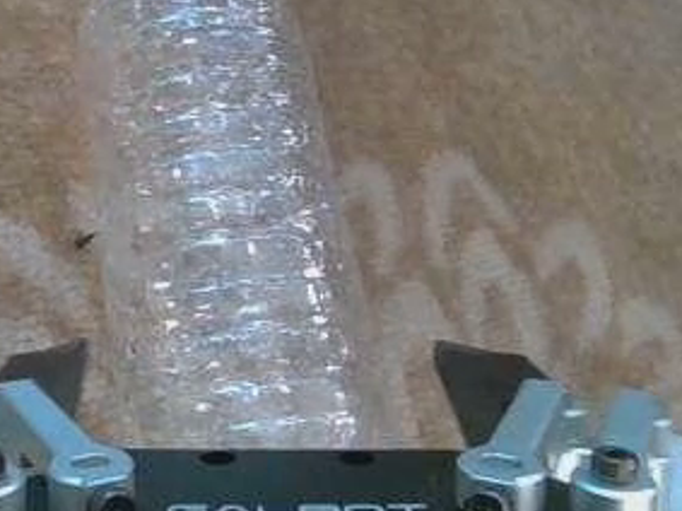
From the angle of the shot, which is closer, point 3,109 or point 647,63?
point 3,109

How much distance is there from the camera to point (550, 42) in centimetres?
44.3

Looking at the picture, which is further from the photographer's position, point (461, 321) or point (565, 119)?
point (565, 119)

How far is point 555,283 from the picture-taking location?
0.366 metres

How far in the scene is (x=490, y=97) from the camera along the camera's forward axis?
39.5 centimetres

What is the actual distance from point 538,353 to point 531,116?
11.0cm

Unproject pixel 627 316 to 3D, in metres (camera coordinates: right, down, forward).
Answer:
(0.108, 0.022, 0.383)

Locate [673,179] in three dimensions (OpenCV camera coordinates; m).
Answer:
(0.149, -0.035, 0.448)

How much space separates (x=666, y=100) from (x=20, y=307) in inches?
13.83

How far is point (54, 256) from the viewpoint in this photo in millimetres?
248

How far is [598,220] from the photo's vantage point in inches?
15.78

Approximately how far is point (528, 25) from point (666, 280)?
127 mm

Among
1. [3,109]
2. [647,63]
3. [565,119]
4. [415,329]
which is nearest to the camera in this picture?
[3,109]

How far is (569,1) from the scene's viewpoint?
471 mm

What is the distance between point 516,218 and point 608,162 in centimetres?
7.7

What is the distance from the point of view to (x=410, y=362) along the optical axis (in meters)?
0.307

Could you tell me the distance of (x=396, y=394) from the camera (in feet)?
0.980

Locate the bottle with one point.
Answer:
(210, 198)
